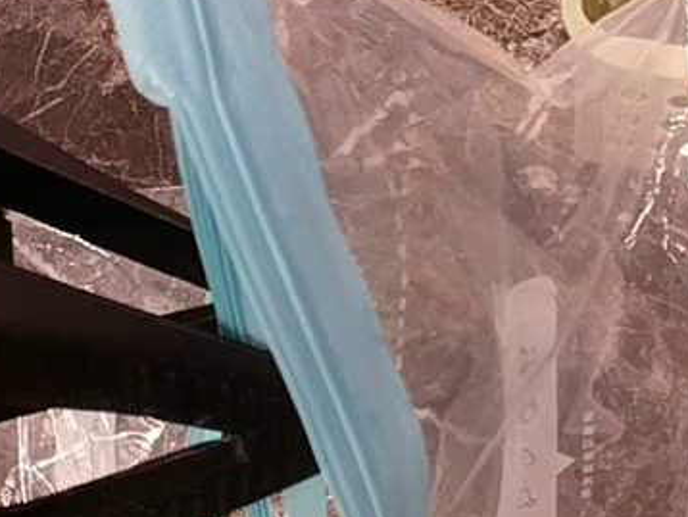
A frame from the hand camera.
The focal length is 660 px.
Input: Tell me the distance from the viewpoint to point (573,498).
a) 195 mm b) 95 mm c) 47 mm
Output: a) 195 mm
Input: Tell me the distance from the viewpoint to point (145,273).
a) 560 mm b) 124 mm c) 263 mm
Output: c) 263 mm
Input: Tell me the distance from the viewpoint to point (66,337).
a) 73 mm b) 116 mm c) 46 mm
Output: a) 73 mm
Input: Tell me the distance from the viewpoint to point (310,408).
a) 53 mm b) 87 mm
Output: b) 87 mm
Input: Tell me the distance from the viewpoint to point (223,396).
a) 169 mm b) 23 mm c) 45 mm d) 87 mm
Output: d) 87 mm
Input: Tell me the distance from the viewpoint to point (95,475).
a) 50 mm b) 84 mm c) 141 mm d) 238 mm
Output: d) 238 mm
